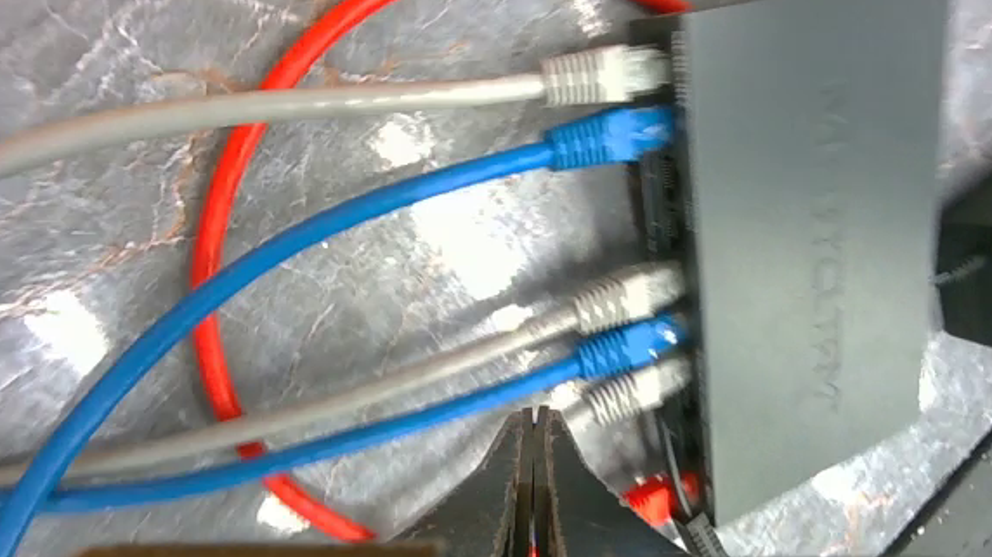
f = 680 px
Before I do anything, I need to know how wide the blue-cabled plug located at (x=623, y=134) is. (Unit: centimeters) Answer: The blue-cabled plug located at (x=623, y=134) is approximately 1.2 centimetres in width.
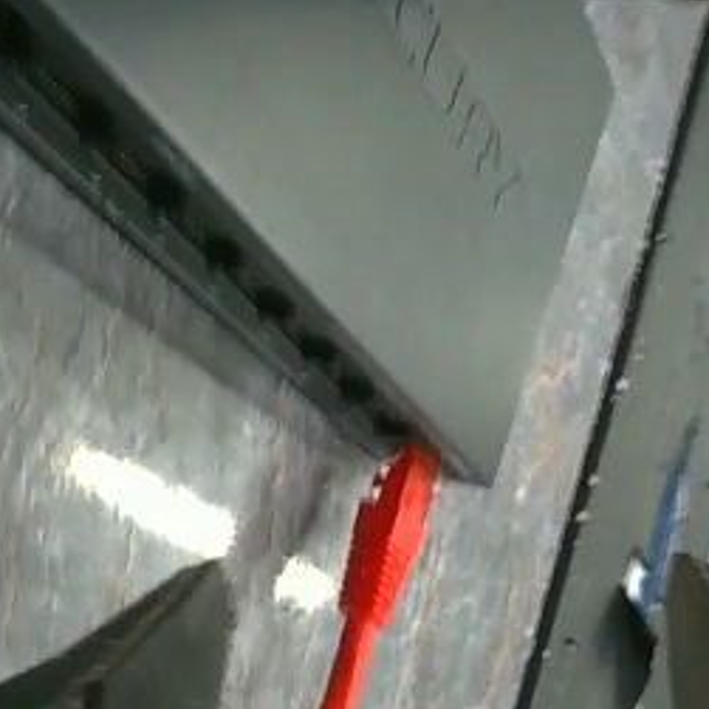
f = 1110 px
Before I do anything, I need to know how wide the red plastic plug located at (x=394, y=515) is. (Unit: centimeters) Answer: The red plastic plug located at (x=394, y=515) is approximately 1.3 centimetres in width.
